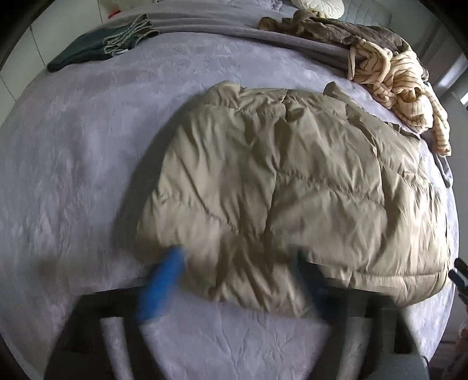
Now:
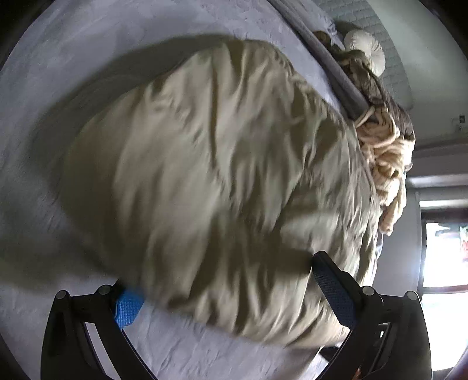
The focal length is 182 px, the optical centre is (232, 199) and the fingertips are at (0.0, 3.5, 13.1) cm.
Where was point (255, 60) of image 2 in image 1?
[201, 125]
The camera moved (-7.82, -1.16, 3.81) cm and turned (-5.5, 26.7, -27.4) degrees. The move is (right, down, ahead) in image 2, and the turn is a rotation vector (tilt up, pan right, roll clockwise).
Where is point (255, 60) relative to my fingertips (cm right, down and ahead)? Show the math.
Same point in image 1: (201, 125)
Lens distortion: large, but it mostly cancels out here
With the camera's turn undone = (201, 125) rotated by (5.5, -26.7, 27.4) degrees = (153, 60)
Shift in x = 153 - 255 = -102 px
Pixels from centre = 153 - 232 = -79 px
Depth = (focal length * move right - pixels from centre * move ahead) / shift = (182 * (-7.82) - (-79) * 3.81) / (-102) = (-1423.24 - (-300.99)) / (-102) = -1122.25 / (-102) = 11.0 cm
Right of the camera ≈ 1.7 cm
Down from the camera ≈ -10.8 cm
From the fingertips = (right, down, depth) - fingertips = (1.7, -10.8, 11.0) - (0.0, 3.5, 13.1) = (1.7, -14.3, -2.1) cm
If I closed now, would that point be between the fingertips? no
